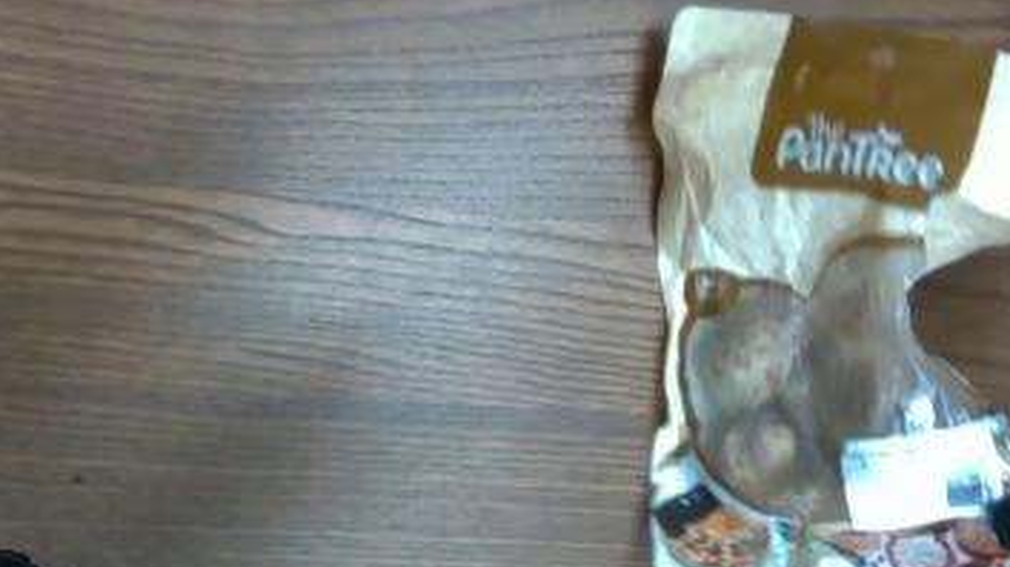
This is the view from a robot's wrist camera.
How far does the white label near 928,476 extend at its longest, in inches? Return JSON.
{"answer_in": 2.2}
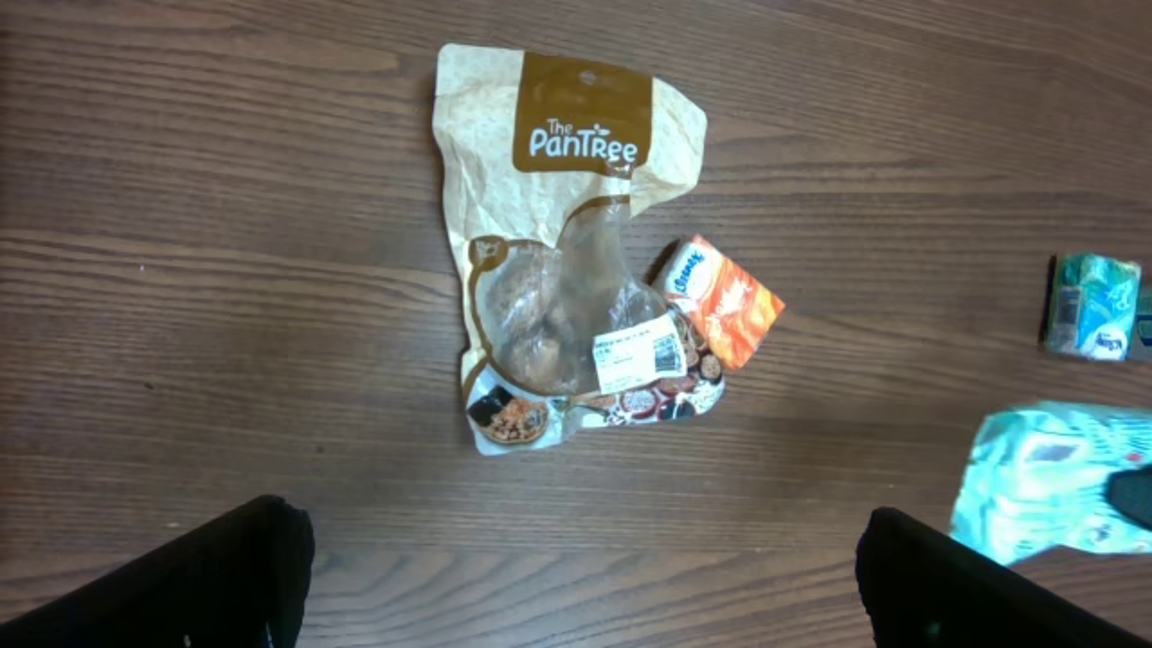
How far does the white barcode label near 638,353 extend at its longest, in inches? Return JSON.
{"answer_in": 1.8}
